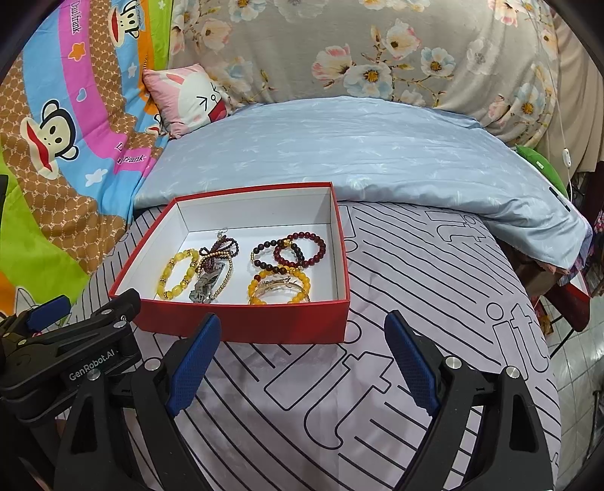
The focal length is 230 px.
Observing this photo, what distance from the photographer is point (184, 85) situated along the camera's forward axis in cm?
65.4

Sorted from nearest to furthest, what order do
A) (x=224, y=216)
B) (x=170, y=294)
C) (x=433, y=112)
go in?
1. (x=170, y=294)
2. (x=224, y=216)
3. (x=433, y=112)

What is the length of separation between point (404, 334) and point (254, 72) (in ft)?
3.772

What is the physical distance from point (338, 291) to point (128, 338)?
18.9 centimetres

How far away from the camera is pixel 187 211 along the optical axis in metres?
0.316

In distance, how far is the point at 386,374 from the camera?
173 mm

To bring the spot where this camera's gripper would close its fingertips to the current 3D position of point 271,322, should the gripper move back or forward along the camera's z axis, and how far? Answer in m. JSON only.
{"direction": "forward", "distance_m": 0.045}

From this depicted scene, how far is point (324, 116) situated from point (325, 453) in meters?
0.860

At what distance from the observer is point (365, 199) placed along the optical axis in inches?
13.90

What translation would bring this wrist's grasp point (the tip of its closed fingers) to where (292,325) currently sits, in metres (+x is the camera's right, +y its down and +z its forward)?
(-0.009, 0.018, 0.046)

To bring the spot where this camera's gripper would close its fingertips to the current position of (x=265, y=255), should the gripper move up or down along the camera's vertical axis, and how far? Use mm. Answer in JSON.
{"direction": "up", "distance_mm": 35}

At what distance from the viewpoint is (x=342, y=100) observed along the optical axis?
86.4 cm

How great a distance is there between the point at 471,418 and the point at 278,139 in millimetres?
628

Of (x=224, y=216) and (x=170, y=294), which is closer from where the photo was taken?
(x=170, y=294)

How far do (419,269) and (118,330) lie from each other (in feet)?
0.928

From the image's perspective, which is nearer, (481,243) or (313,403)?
(313,403)

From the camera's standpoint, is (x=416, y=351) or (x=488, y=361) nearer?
(x=416, y=351)

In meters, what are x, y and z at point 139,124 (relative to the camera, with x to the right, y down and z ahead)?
(-0.558, -0.442, 0.564)

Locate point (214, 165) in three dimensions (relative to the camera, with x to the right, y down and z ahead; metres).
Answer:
(-0.186, -0.185, 0.442)

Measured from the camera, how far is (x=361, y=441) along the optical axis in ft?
0.437

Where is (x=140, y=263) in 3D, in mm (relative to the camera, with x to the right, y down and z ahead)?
(-189, 11, 226)

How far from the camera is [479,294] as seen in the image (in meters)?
0.214

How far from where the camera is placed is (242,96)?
91.2 centimetres

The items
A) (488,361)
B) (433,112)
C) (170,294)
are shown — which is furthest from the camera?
(433,112)

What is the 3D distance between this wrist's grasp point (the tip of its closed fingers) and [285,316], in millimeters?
41

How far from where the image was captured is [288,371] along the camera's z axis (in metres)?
0.183
